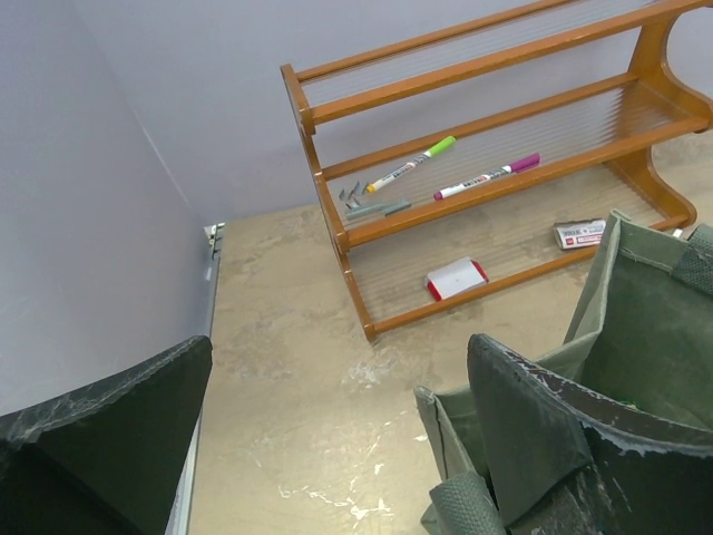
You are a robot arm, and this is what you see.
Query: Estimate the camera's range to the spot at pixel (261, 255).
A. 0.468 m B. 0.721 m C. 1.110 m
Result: B
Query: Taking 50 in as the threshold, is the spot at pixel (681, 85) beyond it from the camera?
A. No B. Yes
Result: A
